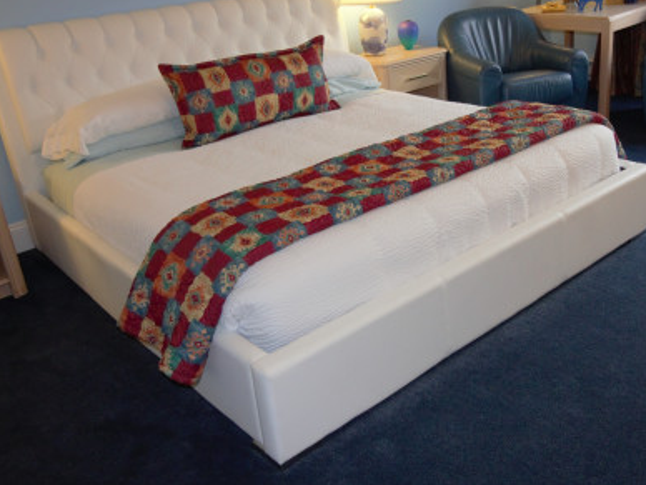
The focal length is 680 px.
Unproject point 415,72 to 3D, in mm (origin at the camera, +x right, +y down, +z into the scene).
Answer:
(581, -1058, 4151)

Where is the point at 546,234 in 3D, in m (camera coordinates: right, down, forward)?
(0.82, -0.03, 2.42)

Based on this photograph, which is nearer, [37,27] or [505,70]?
[37,27]

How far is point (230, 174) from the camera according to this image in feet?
8.47

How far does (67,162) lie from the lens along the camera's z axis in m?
3.04

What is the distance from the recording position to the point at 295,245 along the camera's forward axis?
1.94m

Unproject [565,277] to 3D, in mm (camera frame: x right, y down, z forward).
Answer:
(957, 137, 2612)

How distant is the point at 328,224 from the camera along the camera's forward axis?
6.60ft

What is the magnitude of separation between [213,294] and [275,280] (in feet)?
0.56

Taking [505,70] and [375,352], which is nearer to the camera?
[375,352]

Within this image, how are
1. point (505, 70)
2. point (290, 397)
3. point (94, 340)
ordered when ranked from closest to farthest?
point (290, 397) → point (94, 340) → point (505, 70)

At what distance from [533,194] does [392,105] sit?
3.50 ft

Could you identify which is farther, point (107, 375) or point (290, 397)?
point (107, 375)

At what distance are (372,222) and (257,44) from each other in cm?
199

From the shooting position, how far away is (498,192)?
230cm

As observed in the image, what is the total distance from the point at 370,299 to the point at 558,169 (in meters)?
0.98

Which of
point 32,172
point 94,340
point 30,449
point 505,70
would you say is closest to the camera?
point 30,449

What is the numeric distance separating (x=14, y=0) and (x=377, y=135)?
1.80m

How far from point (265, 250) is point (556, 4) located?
3947mm

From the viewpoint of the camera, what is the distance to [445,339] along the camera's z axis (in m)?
2.21

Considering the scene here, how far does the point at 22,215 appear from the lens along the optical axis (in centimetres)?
353

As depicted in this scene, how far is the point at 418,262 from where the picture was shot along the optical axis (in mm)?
2112

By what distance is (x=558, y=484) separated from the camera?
5.89 ft
